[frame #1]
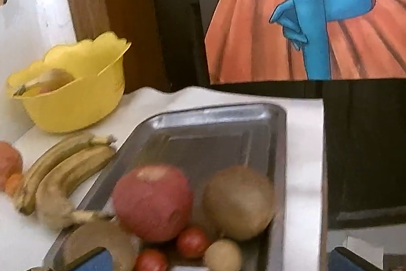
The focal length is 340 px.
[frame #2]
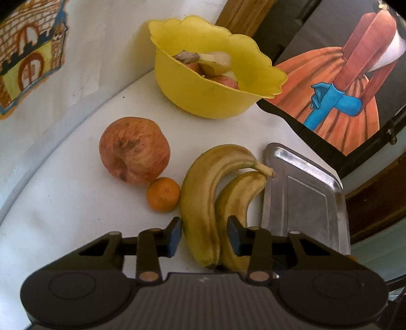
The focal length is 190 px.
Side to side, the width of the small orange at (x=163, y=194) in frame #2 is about 3 centimeters.
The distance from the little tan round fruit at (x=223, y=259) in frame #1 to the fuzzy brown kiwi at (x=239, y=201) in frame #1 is 5 centimeters.
